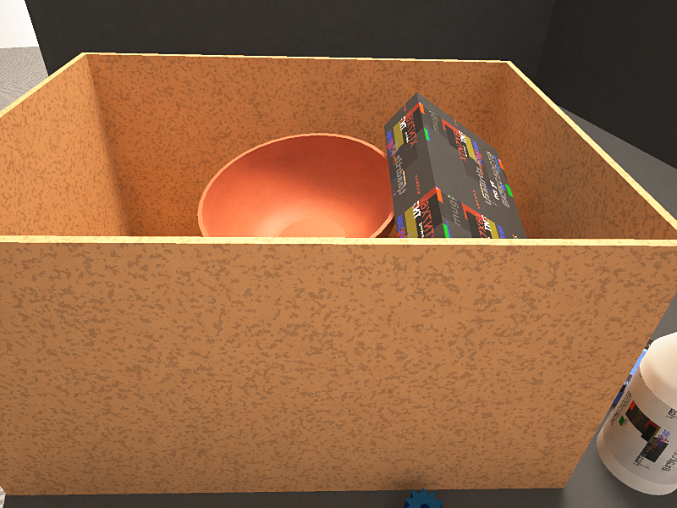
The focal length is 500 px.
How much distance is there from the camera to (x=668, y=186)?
2.443ft

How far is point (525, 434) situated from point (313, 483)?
149mm

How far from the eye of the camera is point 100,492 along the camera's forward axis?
35.2 cm

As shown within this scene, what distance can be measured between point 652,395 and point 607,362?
7.8 centimetres

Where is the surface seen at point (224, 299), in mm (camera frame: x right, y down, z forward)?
(-56, 22, 246)

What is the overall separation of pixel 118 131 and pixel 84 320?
12.11 inches

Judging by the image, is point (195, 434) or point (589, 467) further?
point (589, 467)

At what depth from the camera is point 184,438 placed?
31.6 centimetres

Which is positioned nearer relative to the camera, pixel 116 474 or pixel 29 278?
pixel 29 278

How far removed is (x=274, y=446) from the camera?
0.32 m

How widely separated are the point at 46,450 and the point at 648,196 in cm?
39.3

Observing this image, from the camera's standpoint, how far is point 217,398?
29.2 centimetres

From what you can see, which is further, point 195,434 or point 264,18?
point 264,18

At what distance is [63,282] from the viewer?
237 mm

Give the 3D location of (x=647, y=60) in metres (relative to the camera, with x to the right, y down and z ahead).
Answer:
(0.502, -0.314, 0.807)

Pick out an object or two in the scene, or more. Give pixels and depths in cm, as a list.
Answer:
- bowl [301, 190]: 42.5 cm

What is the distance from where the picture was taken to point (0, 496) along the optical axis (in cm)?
112.6

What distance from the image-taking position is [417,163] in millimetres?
324
